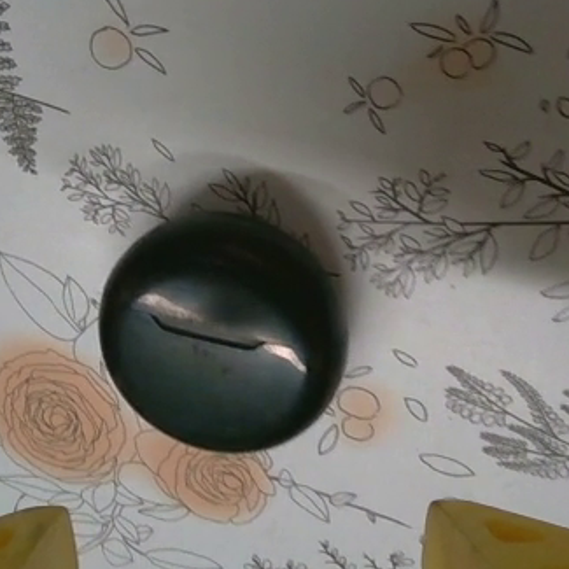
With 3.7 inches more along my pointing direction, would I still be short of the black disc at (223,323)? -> No.
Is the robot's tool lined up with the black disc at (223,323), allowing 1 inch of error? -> Yes.
